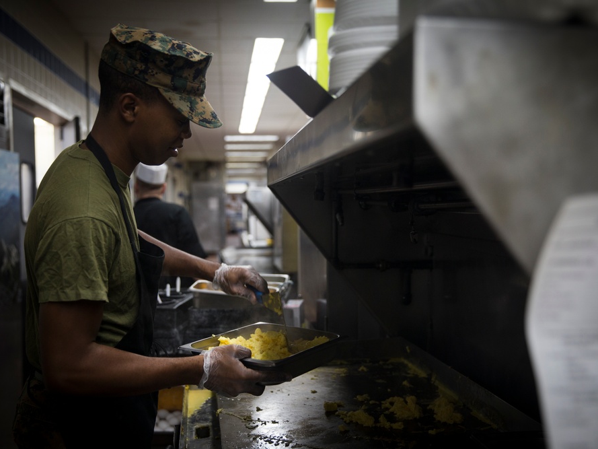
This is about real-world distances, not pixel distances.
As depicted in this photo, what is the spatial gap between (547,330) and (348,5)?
0.89m

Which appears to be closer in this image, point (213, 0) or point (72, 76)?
point (213, 0)

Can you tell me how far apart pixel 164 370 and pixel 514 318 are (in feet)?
3.50

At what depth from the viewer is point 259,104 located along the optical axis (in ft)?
26.1

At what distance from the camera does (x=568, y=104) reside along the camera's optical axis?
469 millimetres

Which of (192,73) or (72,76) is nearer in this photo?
(192,73)

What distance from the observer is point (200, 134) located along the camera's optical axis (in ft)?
35.6

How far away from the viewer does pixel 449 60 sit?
46 cm

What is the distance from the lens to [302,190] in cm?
204

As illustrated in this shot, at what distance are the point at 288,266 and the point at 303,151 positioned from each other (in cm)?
372

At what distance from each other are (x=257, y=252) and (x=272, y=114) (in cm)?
276

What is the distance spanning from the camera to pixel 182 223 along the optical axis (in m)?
4.06

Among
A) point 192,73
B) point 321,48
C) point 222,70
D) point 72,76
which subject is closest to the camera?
point 192,73

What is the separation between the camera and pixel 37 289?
1.41 metres

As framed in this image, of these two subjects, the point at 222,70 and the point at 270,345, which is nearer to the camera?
the point at 270,345

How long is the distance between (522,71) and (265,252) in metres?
7.25

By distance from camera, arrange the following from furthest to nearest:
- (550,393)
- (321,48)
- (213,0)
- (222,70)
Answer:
(222,70)
(213,0)
(321,48)
(550,393)

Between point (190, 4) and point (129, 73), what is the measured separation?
3.18 meters

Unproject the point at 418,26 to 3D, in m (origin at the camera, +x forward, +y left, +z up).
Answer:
(0.46, -0.11, 0.19)

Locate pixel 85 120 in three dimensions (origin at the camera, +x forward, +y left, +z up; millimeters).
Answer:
(5373, 2411, 1178)

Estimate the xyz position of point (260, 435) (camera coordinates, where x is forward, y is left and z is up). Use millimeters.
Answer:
(1518, 122, -667)

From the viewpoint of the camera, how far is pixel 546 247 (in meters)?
0.48

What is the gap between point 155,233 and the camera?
12.9 ft
